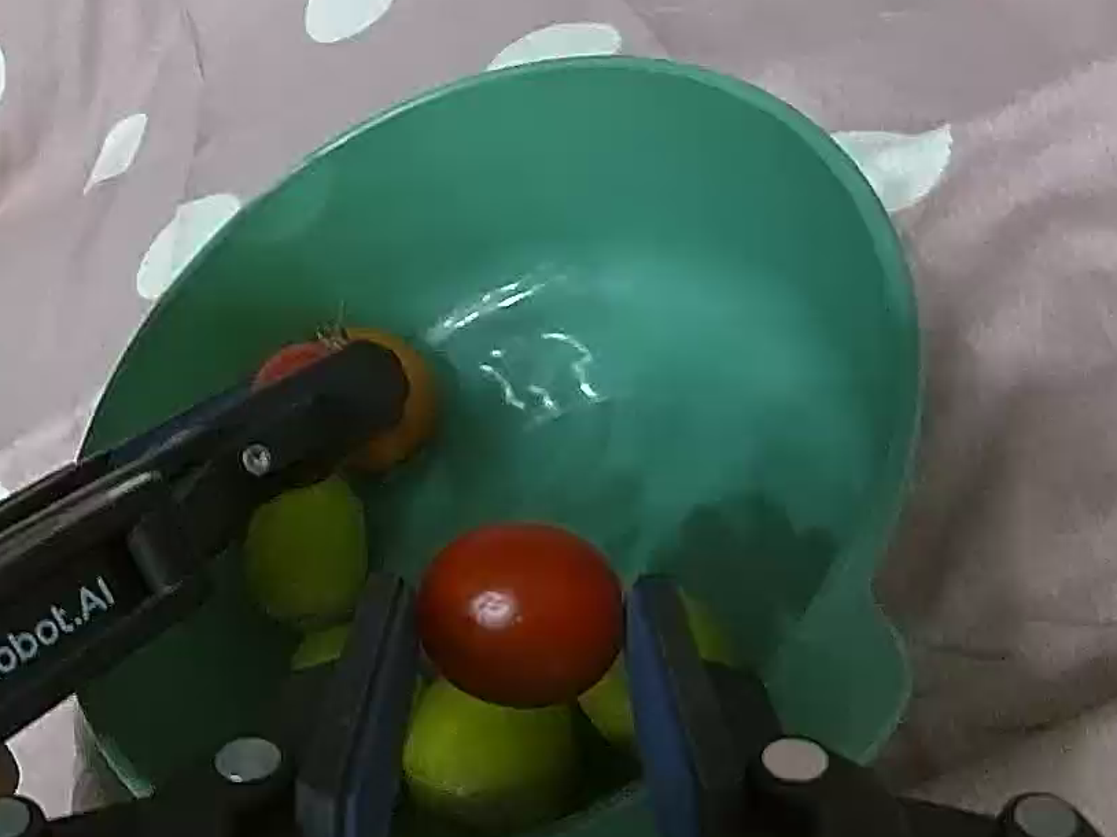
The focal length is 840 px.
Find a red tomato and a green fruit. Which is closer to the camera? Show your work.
Red tomato: at (519, 605), depth ~ 11.0 cm
Green fruit: at (305, 556), depth ~ 21.0 cm
Compare the depths: 11.0 < 21.0
Answer: red tomato
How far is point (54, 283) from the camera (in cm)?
43.5
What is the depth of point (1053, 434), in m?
0.182
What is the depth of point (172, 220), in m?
0.410
